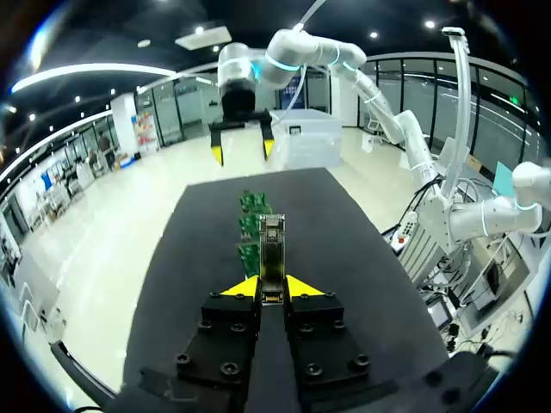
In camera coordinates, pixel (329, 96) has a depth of 15.5 feet.
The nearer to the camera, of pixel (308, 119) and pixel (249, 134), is pixel (308, 119).
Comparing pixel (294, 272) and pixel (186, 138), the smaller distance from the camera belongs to pixel (294, 272).
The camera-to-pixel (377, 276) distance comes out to 1.2 feet.
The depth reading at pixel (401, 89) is 9.1 feet.
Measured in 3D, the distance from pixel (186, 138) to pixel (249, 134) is 7.0 feet.
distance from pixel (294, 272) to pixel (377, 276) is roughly 0.7 feet
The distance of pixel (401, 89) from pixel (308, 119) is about 9.8 feet.
